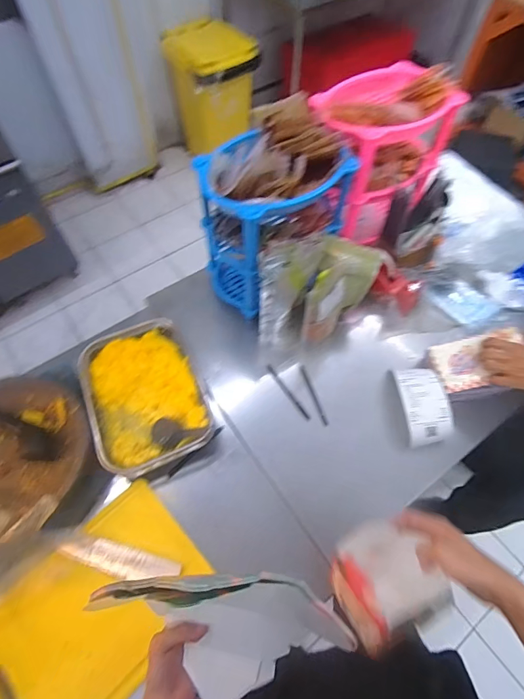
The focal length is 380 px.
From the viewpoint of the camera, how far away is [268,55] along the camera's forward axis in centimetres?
200.9

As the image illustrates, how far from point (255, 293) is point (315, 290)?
5.57 inches

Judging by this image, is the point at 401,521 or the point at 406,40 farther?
the point at 406,40

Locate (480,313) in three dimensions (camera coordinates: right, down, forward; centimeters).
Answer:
(49.8, -8.3, 87.0)

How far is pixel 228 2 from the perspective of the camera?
1.84 metres

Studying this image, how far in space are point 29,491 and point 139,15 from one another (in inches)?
83.33

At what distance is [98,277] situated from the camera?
1951mm

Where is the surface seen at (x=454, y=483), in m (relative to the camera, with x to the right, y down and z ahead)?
(0.747, 0.518, 1.479)

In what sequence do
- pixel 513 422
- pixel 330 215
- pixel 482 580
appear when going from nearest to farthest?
pixel 482 580 → pixel 330 215 → pixel 513 422

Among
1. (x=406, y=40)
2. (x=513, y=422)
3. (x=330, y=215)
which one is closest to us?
(x=330, y=215)

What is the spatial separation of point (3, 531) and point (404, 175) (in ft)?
3.30

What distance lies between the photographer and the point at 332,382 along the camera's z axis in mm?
816

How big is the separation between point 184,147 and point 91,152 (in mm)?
627

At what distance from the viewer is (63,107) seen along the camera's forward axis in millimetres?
1826

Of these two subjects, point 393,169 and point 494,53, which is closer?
point 393,169

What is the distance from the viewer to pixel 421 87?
0.72m

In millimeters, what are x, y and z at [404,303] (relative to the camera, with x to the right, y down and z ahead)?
(319, -102, 857)

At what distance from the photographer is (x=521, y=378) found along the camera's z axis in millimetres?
702

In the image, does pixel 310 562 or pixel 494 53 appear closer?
pixel 310 562

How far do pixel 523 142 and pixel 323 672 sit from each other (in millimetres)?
2552

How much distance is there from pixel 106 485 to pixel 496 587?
61.0cm

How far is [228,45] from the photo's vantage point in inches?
74.78

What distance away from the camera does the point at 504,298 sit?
2.932 ft
